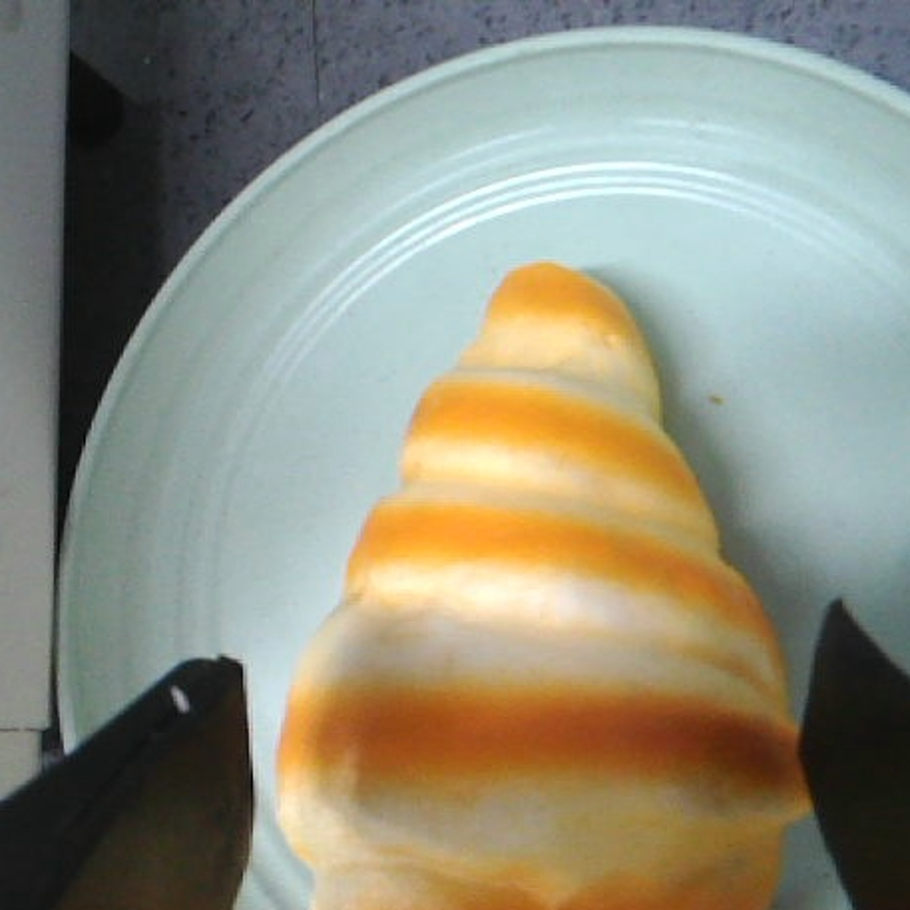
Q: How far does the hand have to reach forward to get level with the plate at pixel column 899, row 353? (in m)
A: 0.071
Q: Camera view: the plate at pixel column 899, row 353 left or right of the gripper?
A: right
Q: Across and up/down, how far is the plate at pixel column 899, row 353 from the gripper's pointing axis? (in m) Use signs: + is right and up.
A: (0.066, 0.027)
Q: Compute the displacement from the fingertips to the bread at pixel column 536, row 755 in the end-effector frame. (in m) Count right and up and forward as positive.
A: (0.001, -0.009, 0.006)
